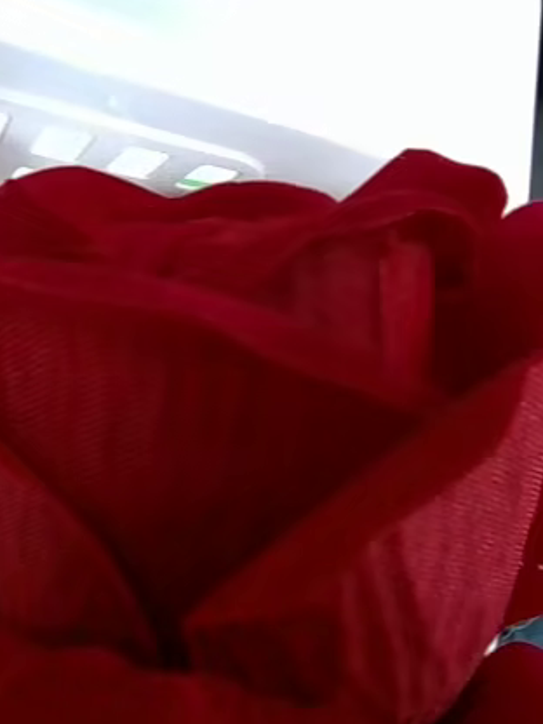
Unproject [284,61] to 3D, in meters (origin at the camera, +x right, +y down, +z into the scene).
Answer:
(0.006, -0.146, 0.336)

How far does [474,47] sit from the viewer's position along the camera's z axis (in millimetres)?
407

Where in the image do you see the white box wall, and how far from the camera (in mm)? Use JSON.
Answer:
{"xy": [169, 44], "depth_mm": 304}

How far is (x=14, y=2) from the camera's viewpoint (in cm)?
26.8

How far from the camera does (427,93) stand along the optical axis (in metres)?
0.387

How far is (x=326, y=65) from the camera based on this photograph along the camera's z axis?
350 mm

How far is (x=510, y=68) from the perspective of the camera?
1.389ft

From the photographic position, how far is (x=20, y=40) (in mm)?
269

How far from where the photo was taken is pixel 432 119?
0.389 metres

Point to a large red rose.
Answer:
[258, 514]

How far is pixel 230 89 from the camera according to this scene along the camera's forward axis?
0.320 metres
